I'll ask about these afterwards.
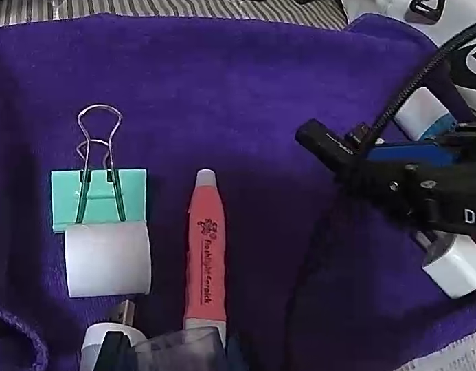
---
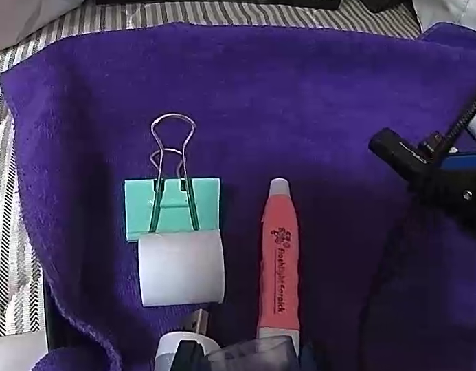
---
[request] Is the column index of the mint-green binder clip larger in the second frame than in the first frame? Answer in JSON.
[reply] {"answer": "yes"}
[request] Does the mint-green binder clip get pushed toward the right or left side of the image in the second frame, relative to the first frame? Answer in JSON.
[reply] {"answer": "right"}
